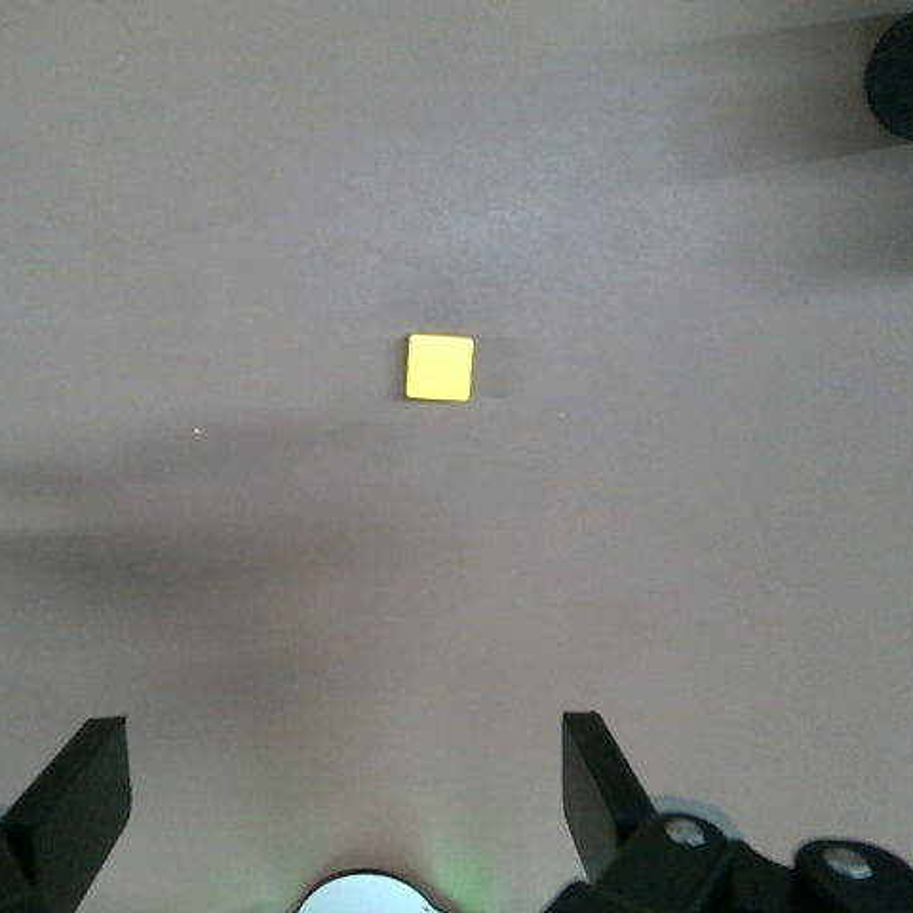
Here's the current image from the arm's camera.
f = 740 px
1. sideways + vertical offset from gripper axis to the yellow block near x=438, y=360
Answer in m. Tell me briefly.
Go 0.049 meters to the right and 0.088 meters up.
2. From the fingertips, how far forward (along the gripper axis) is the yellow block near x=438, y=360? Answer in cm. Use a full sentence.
The forward distance from the fingertips along the tool axis to the yellow block near x=438, y=360 is 42.1 centimeters.
